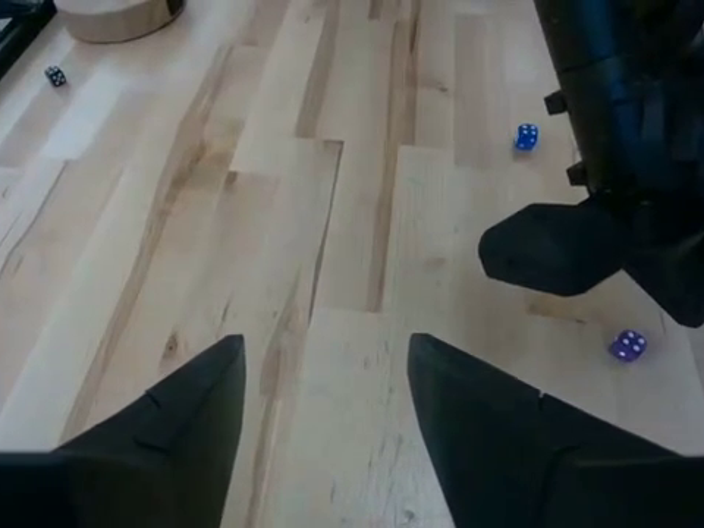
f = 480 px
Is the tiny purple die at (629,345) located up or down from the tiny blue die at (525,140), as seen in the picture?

down

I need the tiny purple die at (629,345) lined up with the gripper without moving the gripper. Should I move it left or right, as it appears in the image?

left

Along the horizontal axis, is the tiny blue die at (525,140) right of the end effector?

yep

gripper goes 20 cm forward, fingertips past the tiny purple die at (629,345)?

yep

